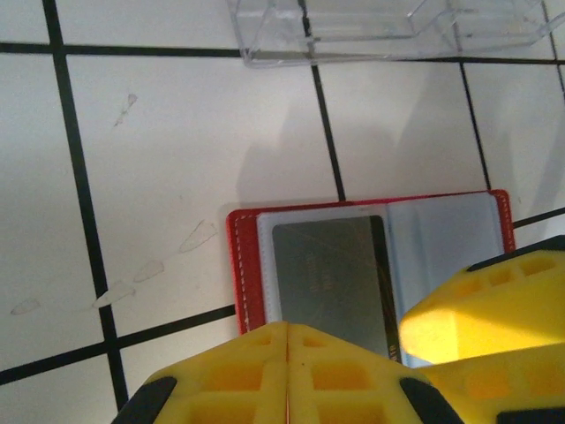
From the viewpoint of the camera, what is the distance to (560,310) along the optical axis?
0.349 ft

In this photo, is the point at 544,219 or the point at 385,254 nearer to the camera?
the point at 385,254

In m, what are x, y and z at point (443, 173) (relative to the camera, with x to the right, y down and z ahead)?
(0.086, -0.021, 0.183)

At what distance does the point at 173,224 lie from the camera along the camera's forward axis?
0.409ft

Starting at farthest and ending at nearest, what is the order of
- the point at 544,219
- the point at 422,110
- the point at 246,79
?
the point at 544,219, the point at 422,110, the point at 246,79

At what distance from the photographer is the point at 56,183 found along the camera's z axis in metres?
0.111

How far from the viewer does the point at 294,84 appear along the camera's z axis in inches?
5.98

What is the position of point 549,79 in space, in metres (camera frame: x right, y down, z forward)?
(0.182, -0.091, 0.234)

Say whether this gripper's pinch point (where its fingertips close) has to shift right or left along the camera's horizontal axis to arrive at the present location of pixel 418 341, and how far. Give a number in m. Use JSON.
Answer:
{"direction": "right", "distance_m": 0.051}

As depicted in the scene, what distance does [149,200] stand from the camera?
0.401 ft

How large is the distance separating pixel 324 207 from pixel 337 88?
0.185ft

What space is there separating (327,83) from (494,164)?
115mm

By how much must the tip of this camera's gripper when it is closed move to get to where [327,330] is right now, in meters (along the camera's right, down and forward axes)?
(0.016, 0.011, 0.041)

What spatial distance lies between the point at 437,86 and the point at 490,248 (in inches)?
3.58

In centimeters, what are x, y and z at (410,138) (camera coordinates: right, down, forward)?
(6.6, -3.8, 17.6)

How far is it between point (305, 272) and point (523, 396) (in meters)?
0.074

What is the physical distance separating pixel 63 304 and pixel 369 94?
6.02 inches

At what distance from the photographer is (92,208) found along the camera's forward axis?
0.376 feet

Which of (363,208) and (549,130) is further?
(549,130)

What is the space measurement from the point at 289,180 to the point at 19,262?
3.80 inches

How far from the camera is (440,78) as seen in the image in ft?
0.624

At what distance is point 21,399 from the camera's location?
4.00 inches

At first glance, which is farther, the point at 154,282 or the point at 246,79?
the point at 246,79

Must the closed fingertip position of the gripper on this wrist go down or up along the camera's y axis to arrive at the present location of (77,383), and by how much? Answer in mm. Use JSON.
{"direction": "down", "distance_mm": 19}

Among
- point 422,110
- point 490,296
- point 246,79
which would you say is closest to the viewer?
point 490,296

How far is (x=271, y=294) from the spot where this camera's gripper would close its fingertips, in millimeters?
36

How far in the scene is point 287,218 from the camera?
13.4 cm
